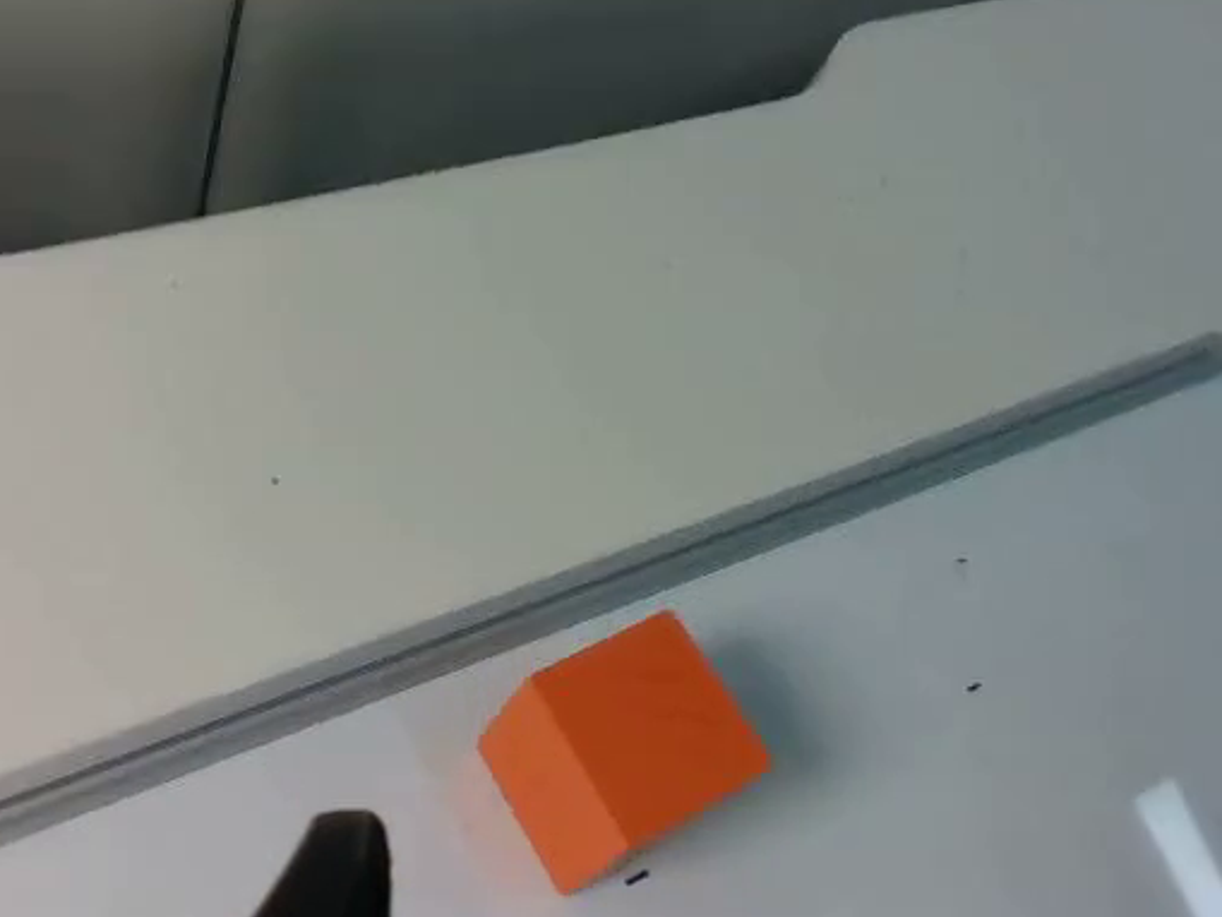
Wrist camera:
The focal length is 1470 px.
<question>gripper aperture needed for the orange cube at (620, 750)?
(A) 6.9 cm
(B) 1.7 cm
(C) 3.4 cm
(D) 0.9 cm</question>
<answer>(A)</answer>
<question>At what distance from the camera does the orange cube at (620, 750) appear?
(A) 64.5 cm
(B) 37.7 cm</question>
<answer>(B)</answer>
